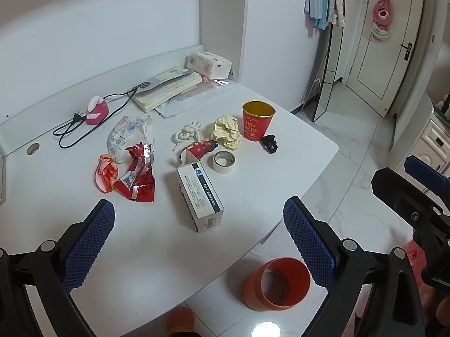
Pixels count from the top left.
Operator: Of the tape roll or the torn red wrapper, which one would someone be wrong to call the one on the right in this photo?
Robot: The torn red wrapper.
Operator: Suppose the image is mirrored across its vertical midline. Is the torn red wrapper then right or left of centre?
Robot: Right.
Operator: In image coordinates where y increases downward, which object has the bigger y value: the torn red wrapper or the red paper cup?
Robot: The torn red wrapper.
